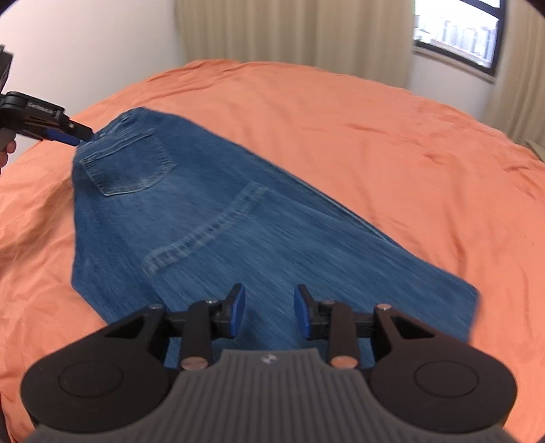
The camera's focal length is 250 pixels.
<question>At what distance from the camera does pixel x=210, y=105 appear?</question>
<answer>0.488 m</answer>
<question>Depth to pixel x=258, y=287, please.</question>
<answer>0.214 m</answer>
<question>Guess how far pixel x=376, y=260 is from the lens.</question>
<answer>0.233 m</answer>
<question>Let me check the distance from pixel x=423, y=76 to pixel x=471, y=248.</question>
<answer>1.434 m</answer>
